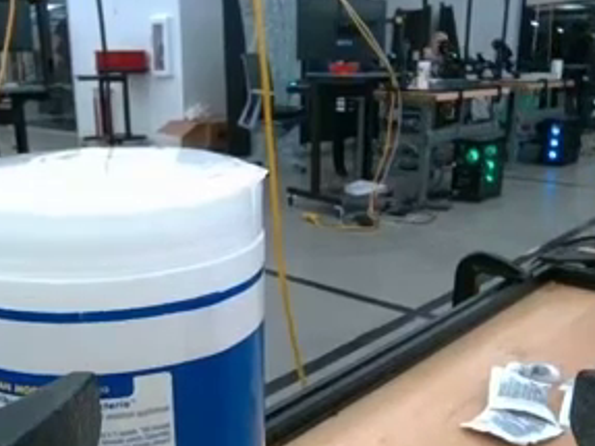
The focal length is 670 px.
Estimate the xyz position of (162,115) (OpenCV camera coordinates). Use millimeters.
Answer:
(-1227, -964, 6124)

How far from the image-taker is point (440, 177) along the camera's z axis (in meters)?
5.13

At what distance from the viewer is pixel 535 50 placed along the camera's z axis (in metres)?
5.84

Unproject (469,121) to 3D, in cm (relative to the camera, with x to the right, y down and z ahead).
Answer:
(132.4, -77.5, 533.5)

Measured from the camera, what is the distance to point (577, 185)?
5356 mm

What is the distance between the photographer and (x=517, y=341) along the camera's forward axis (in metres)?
0.60

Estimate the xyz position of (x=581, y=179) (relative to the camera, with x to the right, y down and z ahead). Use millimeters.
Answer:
(2277, -339, 5528)

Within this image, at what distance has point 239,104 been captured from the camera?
6118 millimetres

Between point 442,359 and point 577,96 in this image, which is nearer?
point 442,359

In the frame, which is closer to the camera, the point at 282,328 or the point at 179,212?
the point at 179,212

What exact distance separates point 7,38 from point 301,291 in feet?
5.29

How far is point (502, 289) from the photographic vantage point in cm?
70.5

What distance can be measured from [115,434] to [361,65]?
445.1 cm

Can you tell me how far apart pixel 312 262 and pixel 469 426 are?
10.223 ft

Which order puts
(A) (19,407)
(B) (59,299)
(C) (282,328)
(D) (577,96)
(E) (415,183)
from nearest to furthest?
1. (A) (19,407)
2. (B) (59,299)
3. (C) (282,328)
4. (E) (415,183)
5. (D) (577,96)

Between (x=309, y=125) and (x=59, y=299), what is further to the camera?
(x=309, y=125)

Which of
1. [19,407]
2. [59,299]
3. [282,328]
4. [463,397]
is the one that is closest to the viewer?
[19,407]

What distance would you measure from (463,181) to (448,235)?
3.724ft

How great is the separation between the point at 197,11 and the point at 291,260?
327.6cm

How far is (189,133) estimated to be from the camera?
236.89 inches

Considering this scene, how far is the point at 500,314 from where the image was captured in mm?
672

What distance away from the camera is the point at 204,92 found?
6.16 meters

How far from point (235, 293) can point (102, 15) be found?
6.13 metres
